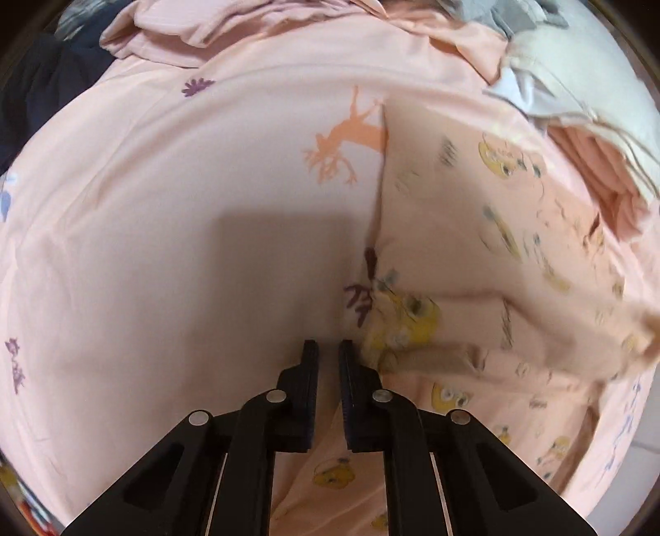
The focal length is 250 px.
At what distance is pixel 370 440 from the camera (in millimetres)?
66

